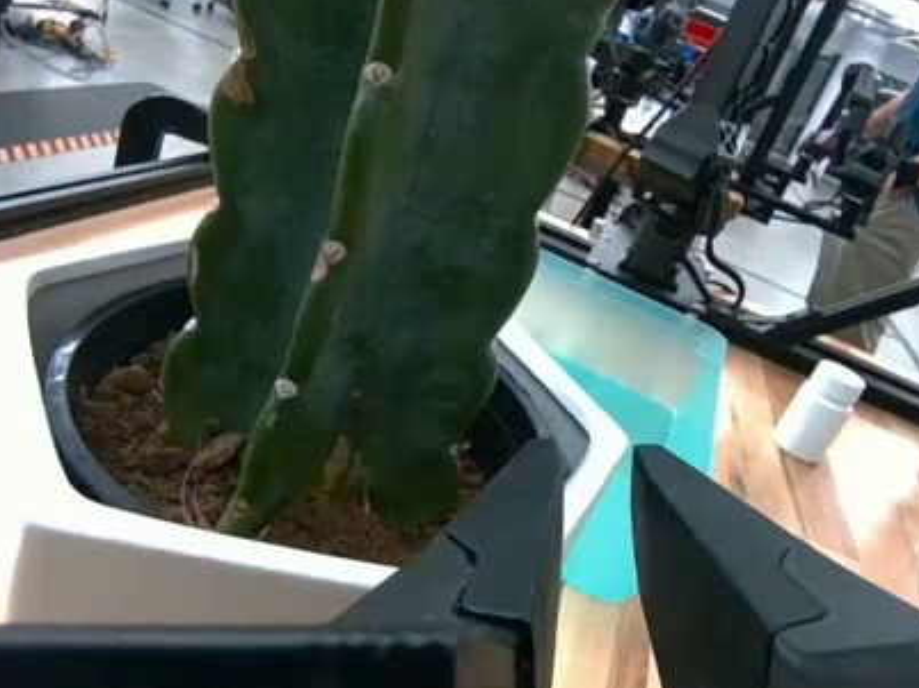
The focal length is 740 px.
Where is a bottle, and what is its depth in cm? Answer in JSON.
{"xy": [828, 396], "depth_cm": 56.6}
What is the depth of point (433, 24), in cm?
12.3
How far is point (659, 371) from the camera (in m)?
0.60
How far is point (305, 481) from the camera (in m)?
0.16
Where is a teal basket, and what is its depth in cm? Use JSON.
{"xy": [638, 350], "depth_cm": 60.2}
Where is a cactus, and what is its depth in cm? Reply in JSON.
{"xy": [371, 314], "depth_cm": 14.6}
